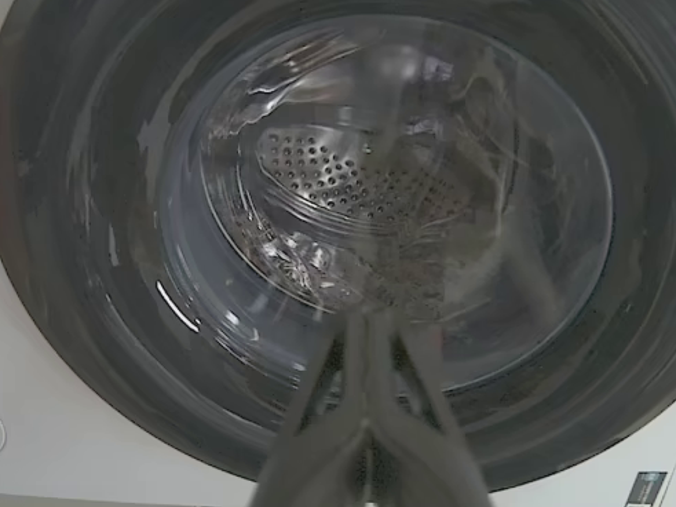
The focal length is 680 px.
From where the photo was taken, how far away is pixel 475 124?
0.457 meters

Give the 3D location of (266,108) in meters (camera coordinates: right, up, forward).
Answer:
(-0.050, 0.101, 0.477)

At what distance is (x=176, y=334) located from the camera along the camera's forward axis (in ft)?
1.776

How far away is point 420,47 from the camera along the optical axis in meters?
0.426

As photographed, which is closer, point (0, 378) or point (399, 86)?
point (399, 86)

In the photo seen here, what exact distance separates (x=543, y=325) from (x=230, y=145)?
27.0 centimetres

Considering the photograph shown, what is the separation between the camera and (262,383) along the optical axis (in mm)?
580

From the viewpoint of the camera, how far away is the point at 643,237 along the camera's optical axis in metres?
0.443

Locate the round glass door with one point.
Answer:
[383,208]

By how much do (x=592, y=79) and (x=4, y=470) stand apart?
0.623m

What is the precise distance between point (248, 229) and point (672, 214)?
30.4cm

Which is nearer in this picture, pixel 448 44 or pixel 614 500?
pixel 448 44

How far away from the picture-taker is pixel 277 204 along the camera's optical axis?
522 millimetres

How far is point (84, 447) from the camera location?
2.050 ft

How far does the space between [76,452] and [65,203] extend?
0.908ft

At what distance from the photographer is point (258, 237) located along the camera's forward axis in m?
0.536

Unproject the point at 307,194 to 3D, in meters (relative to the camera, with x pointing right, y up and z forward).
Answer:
(-0.024, 0.045, 0.519)
